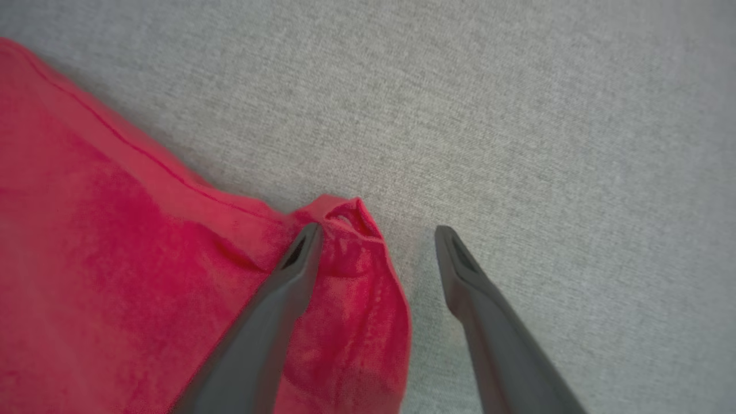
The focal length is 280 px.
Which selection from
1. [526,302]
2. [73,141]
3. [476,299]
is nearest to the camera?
[476,299]

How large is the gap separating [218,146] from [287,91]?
0.113 feet

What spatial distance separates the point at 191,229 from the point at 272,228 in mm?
29

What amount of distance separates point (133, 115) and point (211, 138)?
0.030 metres

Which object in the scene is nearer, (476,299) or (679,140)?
(476,299)

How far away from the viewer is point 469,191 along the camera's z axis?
0.118m

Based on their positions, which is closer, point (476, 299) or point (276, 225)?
point (476, 299)

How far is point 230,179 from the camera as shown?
107mm

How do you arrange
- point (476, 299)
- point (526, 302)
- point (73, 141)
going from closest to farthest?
point (476, 299) → point (73, 141) → point (526, 302)

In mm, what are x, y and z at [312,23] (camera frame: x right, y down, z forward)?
(-22, -74, 114)

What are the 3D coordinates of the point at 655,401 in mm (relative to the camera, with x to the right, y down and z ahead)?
(142, 96, 128)

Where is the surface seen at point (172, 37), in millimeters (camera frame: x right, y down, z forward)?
(-76, -66, 106)

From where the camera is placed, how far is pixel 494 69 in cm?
12.3

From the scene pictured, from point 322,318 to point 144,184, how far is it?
0.259 ft

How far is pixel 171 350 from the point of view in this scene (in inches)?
3.84

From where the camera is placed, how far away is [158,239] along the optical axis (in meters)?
0.099

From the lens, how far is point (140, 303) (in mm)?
97

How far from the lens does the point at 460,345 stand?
115 mm

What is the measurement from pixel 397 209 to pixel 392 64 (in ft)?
0.199

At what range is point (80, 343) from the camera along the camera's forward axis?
9.4 cm

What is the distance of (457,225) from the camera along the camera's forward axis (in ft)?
0.383

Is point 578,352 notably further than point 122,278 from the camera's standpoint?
Yes

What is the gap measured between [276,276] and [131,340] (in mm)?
67
